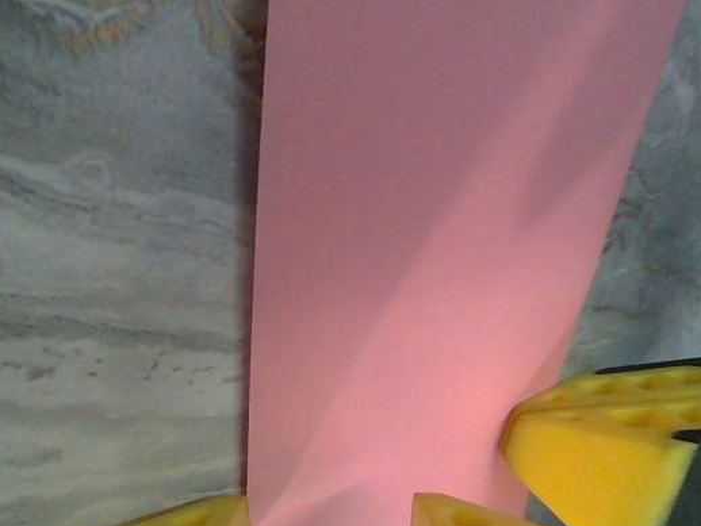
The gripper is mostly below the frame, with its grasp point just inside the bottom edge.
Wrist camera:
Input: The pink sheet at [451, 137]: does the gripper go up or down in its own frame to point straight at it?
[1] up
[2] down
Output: 1
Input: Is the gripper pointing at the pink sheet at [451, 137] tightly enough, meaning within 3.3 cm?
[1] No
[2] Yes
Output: 1
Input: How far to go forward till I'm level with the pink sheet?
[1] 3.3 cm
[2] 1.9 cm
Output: 1
